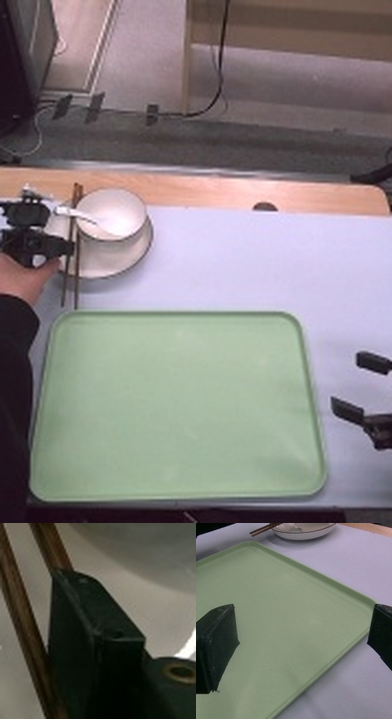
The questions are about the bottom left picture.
(1) Nearer to camera: the point at 23,555, or the point at 98,668?
Solution: point at 98,668
(2) Nearer to camera: the point at 153,642, or the point at 179,529?
Solution: point at 179,529
(3) Nearer to camera: the point at 180,587, or the point at 146,539?
Solution: point at 146,539
